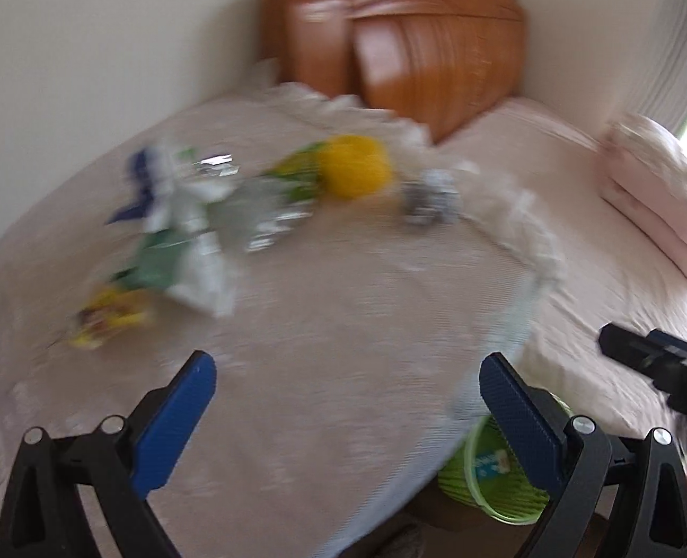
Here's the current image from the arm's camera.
### How far off is point (342, 379) from whoever took this picture, in inches?
9.6

### How far off is point (232, 94) from whoever took this picture, in inches?
19.7

### How far off is point (512, 10) from whoever took this picture, in inches?
36.0

### How far off is point (485, 125) from whoever took this picture, in inches?
42.6

